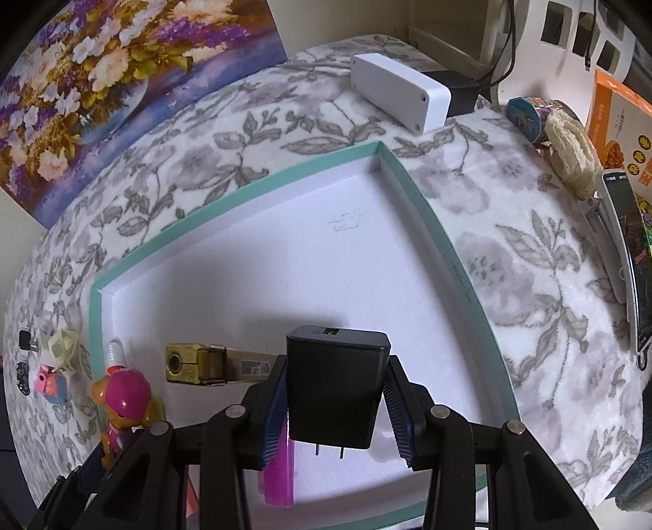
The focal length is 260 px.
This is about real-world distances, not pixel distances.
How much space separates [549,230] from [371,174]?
0.157m

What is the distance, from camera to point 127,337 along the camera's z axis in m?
0.183

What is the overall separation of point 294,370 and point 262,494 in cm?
11.7

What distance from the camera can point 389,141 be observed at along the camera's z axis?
212mm

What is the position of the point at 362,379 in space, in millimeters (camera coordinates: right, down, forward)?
(14, 44, 95)

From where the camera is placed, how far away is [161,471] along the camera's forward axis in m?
0.042

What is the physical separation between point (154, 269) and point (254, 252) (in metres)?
0.104

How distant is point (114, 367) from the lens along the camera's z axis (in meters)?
0.156

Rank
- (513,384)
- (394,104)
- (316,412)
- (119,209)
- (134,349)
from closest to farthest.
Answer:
(316,412)
(513,384)
(134,349)
(394,104)
(119,209)

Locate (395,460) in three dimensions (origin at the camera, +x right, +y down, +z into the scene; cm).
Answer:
(4.2, 11.5, 12.1)

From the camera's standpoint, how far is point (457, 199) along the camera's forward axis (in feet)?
0.591

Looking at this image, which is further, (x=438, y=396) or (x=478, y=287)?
(x=478, y=287)

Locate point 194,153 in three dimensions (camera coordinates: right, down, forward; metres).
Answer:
(-0.148, -0.129, 0.253)

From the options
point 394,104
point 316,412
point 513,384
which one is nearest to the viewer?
point 316,412

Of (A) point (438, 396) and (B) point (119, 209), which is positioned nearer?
(A) point (438, 396)

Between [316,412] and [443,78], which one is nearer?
[316,412]

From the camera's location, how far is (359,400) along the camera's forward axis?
9.5 centimetres

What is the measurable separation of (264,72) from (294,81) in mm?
80

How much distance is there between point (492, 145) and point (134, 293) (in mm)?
363

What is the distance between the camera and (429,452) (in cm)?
5.6

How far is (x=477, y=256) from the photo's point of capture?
0.530 feet

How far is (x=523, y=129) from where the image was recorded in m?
0.197

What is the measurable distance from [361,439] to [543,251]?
0.188m
